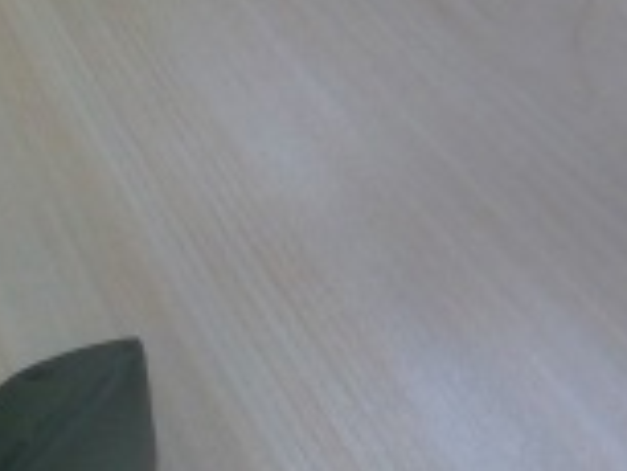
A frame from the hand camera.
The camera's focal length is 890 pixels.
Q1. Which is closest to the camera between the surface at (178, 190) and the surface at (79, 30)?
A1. The surface at (178, 190).

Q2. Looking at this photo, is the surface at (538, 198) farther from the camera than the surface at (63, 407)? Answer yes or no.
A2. Yes.

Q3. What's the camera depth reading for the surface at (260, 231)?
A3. About 187 mm.

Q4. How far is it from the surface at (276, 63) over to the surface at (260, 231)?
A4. About 45 mm.

